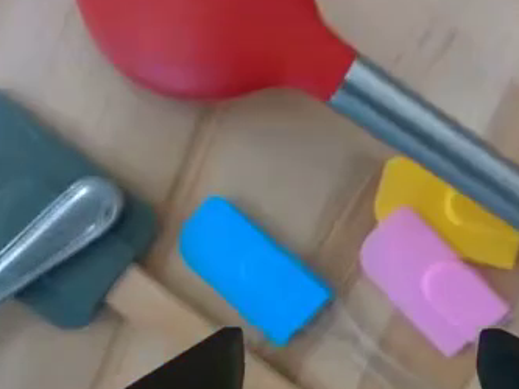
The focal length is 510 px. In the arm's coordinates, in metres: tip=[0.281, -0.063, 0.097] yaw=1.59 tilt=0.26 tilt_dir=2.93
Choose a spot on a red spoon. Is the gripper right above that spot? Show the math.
Red spoon: pixel (214, 38)
Spot straight below the gripper: (331, 288)
Error right in the picture ≈ -0.038 m
Error up in the picture ≈ 0.082 m
Picture right, in the arm's axes = (cos(yaw), sin(yaw)) = (cos(1.59), sin(1.59)) = (-0.019, 1.000)
Picture up, in the arm's axes = (-sin(yaw), cos(yaw)) = (-1.000, -0.019)
Move = error right × picture right + error up × picture up = -0.038 × (-0.019, 1.000) + 0.082 × (-1.000, -0.019) = (-0.081, -0.040) m
Goal = tip + move = (0.281, -0.063) + (-0.081, -0.040) = (0.200, -0.103) m
Length of the move = √((-0.081)² + (-0.040)²) = 0.090 m
Lined up (within 0.02 m)? 0.090 ≥ 0.02, so no
